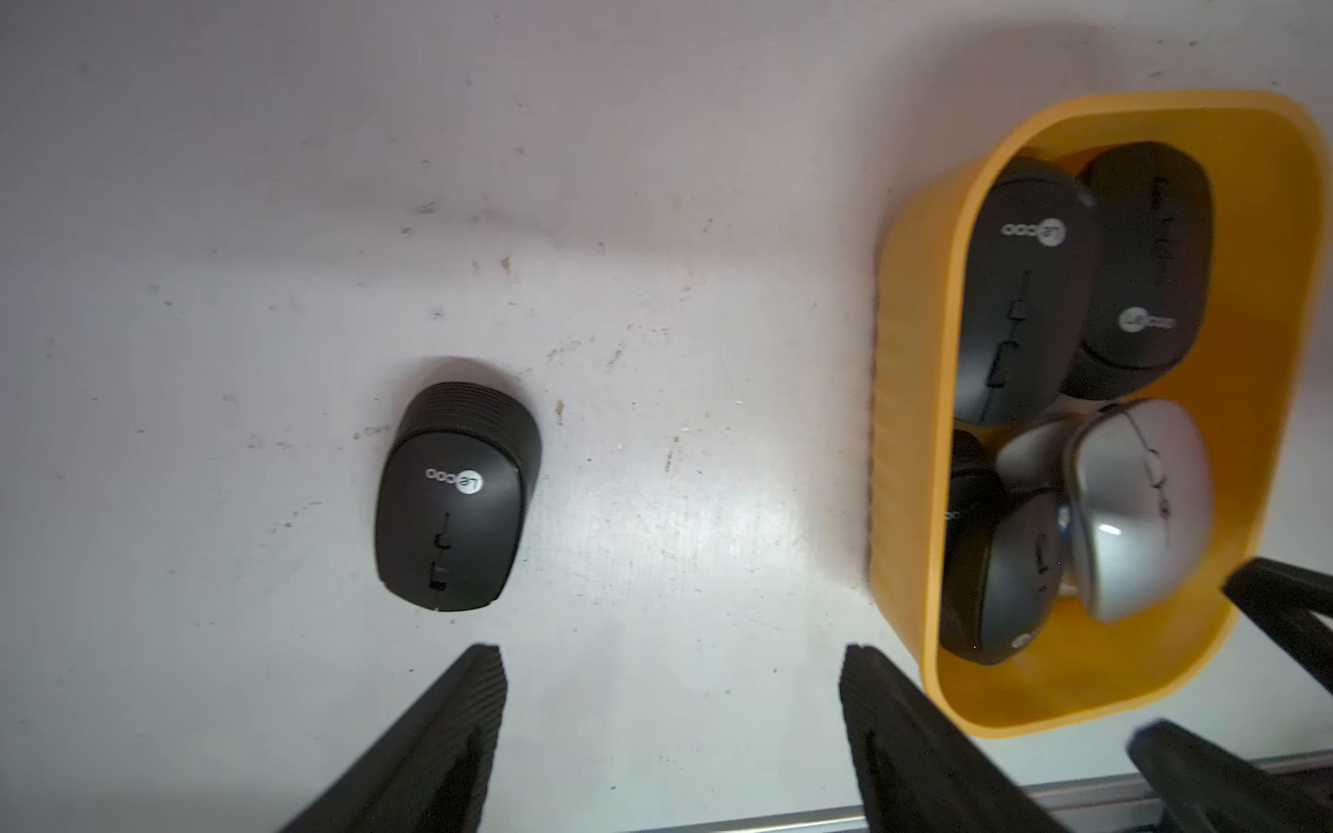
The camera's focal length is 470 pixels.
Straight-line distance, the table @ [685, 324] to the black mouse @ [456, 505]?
about 120 mm
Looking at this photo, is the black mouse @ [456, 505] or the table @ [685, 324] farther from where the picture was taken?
the table
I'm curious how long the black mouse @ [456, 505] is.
about 97 mm
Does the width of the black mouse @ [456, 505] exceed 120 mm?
nope
